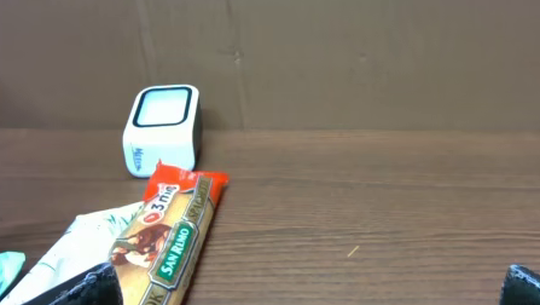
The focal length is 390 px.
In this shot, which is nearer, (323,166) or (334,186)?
(334,186)

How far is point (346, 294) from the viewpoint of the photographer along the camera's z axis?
13.05 inches

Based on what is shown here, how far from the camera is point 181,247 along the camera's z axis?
1.139 ft

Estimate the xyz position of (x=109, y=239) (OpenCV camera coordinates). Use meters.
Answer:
(-0.146, 0.079, 0.377)

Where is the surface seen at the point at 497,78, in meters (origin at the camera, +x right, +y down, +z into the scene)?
(0.346, -0.113, 0.561)

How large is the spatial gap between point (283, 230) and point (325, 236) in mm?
46

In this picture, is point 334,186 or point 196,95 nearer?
point 334,186

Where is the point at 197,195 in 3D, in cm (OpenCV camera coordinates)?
(-7.4, 4.4, 41.7)

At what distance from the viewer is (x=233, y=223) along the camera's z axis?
0.44 m

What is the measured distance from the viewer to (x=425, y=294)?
321 millimetres

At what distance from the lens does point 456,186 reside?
0.46m

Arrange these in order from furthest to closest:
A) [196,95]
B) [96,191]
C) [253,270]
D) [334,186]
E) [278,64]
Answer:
[278,64] → [196,95] → [96,191] → [334,186] → [253,270]

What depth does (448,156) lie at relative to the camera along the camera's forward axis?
530 mm

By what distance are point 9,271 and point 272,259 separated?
23.0cm

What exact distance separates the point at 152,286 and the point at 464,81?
51.3cm

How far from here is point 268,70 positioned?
62.3 centimetres

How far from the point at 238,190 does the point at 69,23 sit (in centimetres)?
40.4

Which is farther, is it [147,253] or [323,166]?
[323,166]

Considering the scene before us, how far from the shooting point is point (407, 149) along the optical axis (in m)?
0.56

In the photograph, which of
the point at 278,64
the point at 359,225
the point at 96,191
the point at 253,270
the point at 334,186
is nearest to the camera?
the point at 253,270

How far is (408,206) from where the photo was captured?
17.14 inches

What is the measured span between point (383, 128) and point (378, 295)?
1.175 feet

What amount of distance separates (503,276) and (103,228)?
38.0 cm
